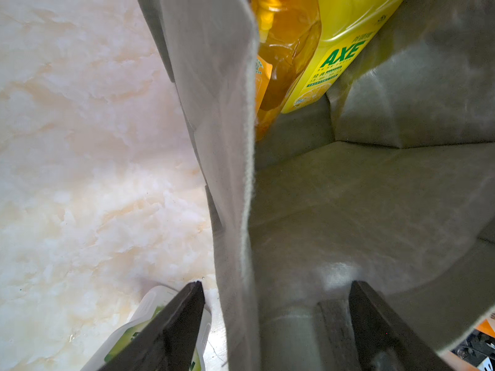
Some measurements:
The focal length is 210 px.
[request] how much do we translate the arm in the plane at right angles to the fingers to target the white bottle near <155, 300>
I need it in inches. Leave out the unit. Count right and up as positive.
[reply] -5.5, -5.5
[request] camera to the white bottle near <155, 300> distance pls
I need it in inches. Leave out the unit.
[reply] 9.5
